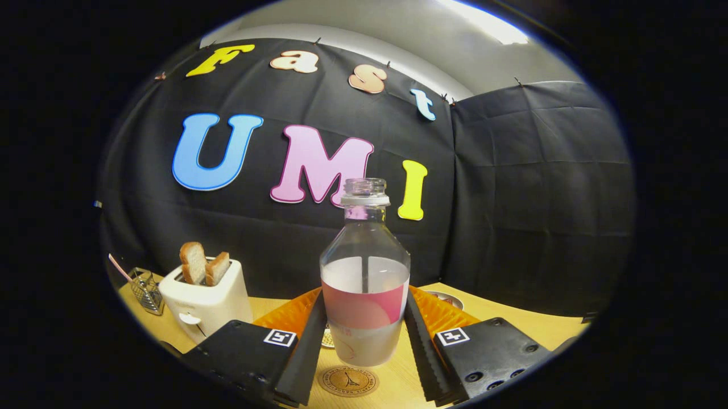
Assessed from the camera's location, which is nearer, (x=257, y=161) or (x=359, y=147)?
(x=257, y=161)

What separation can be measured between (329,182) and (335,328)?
1.843 feet

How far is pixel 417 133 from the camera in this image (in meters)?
0.907

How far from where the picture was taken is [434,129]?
39.87 inches

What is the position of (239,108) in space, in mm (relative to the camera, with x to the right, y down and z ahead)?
(-455, -411, 425)

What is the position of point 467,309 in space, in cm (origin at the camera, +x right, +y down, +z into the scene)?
(30.2, 35.0, 44.5)

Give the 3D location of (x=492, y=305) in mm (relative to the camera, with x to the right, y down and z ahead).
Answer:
(407, 358, 440)

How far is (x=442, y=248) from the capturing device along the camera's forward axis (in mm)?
1008

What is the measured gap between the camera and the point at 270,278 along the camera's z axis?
48.9cm

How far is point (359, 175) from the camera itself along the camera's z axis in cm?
68.6

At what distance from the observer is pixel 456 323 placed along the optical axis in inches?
3.12

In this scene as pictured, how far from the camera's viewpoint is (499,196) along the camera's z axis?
35.10 inches

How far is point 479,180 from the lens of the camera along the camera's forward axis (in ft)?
3.288

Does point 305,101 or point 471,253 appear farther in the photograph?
point 471,253

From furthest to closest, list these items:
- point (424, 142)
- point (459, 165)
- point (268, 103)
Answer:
point (459, 165) > point (424, 142) > point (268, 103)

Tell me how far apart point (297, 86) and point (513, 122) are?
1281mm

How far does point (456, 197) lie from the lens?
1.083m

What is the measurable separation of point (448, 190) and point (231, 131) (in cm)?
112.5

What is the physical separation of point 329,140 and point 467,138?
1.003 m

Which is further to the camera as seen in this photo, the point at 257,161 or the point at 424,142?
the point at 424,142

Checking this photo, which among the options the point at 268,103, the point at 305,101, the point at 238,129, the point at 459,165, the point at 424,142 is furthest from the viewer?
the point at 459,165

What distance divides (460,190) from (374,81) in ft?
2.975

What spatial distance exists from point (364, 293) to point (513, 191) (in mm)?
1105
